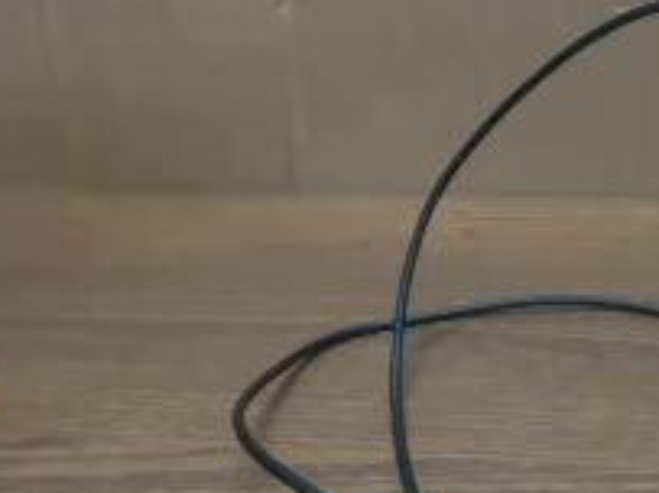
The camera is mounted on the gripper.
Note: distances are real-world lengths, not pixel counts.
The spot at x=69, y=50 lies at a distance from the spot at x=355, y=316 of about 0.27 metres.
The spot at x=245, y=300 appears at a camera distance of 0.54 metres.
The depth of the spot at x=430, y=60 is 0.60 metres.
Seen from the camera, the spot at x=355, y=316 lies at a depth of 0.51 metres.
Measured in 3D, the distance from the spot at x=245, y=300 to the spot at x=241, y=238 is 0.08 metres.
